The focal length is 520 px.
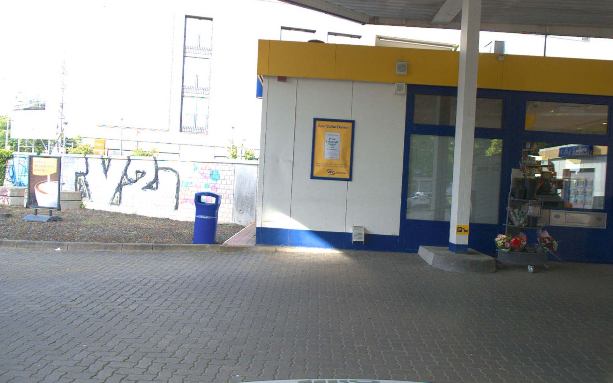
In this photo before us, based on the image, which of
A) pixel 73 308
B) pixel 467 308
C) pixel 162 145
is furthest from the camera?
pixel 162 145

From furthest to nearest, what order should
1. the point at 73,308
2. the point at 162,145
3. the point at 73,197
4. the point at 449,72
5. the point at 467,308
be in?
the point at 162,145, the point at 73,197, the point at 449,72, the point at 467,308, the point at 73,308

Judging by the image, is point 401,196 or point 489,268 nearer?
point 489,268

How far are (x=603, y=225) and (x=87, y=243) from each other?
948 centimetres

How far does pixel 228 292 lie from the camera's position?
6.38 metres

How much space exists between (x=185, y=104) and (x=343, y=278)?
36.8 meters

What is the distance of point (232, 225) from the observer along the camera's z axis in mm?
14118

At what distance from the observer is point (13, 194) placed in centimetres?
1842

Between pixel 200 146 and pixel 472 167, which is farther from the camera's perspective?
pixel 200 146

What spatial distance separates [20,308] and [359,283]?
4050 mm

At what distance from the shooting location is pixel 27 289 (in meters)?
6.45

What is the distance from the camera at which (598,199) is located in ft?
30.6

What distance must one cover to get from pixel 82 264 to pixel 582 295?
23.9 ft

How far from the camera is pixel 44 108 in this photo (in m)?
18.0

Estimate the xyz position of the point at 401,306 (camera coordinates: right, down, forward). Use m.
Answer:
(1.05, 1.33, 6.07)

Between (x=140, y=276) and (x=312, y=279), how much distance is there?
2405mm

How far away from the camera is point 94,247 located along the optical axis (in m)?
9.26

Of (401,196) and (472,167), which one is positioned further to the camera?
(401,196)

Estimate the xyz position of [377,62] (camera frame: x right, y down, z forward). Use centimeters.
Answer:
(117, -214, 914)

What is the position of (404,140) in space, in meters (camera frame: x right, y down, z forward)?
(1.68, -0.82, 9.26)

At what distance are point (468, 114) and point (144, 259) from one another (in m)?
5.79

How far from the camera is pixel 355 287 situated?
6.84 meters

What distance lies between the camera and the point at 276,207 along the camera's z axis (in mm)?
9238
